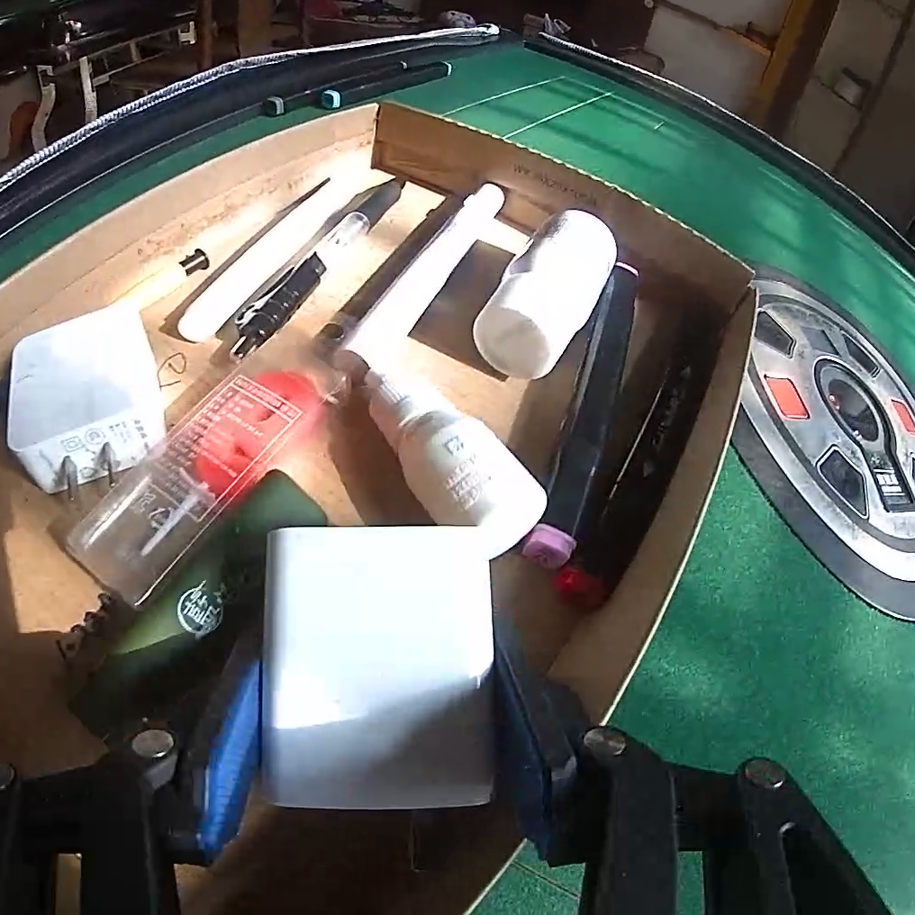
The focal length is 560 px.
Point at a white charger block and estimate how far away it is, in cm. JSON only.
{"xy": [378, 668], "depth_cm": 10.1}
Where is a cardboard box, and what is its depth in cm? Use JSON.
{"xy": [650, 575], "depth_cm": 12.1}
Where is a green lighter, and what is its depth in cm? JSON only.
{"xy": [221, 596], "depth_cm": 12.2}
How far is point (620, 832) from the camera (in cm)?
5.7
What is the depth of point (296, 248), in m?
0.203
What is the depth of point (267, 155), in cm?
20.7
